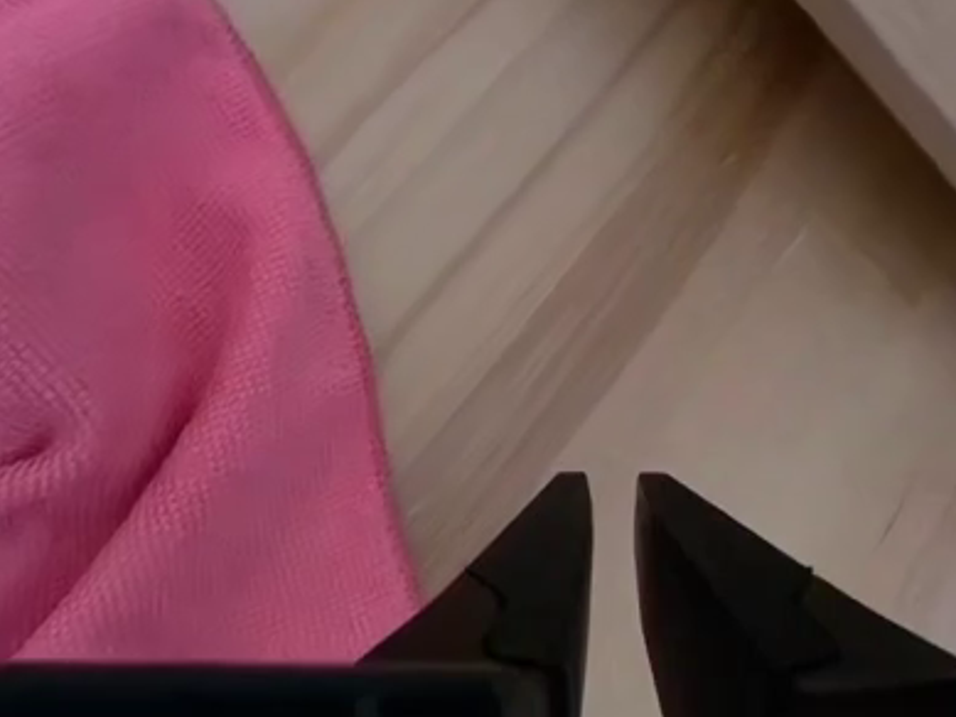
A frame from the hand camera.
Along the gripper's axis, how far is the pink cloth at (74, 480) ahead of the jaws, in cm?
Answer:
3.3cm.
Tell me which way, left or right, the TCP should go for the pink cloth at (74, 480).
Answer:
Left.
